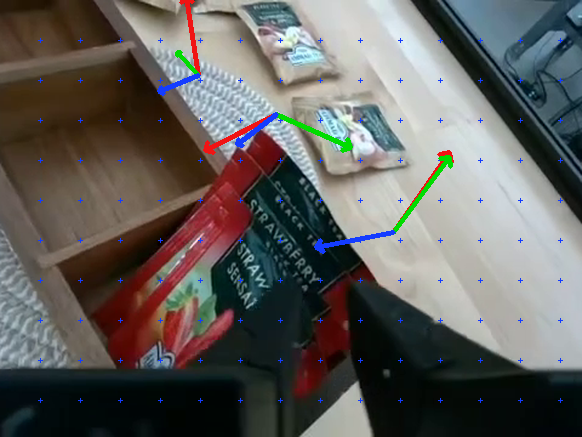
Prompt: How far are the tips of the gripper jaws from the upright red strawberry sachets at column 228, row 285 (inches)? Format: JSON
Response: {"value_in": 1.5}

